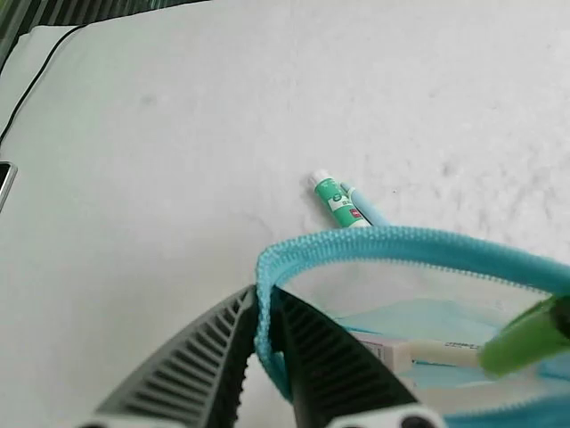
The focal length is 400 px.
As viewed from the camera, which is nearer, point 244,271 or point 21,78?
point 244,271

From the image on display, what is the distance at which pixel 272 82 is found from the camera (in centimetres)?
33.1

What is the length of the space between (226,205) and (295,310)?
0.691ft

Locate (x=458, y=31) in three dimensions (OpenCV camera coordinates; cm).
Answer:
(13.7, -13.5, 30.8)

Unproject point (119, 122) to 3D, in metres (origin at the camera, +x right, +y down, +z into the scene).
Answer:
(-0.135, -0.074, 0.348)

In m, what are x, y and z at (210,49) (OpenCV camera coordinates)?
(-0.057, -0.137, 0.347)

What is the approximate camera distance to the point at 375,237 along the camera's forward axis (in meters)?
0.154

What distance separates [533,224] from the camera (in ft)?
0.905

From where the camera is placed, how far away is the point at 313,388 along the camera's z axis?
0.090m

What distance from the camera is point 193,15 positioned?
0.359 metres

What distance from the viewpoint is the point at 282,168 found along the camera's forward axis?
1.041ft

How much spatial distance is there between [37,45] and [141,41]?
0.139 m

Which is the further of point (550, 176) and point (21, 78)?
point (21, 78)

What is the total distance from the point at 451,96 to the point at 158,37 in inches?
9.93

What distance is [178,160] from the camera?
33.3 cm

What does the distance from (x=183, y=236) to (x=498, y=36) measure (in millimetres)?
283

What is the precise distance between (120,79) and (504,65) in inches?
12.19

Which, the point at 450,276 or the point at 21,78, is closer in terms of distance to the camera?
the point at 450,276

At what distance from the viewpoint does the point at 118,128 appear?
1.138ft

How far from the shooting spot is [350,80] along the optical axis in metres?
0.319

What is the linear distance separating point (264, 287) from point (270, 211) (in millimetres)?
186
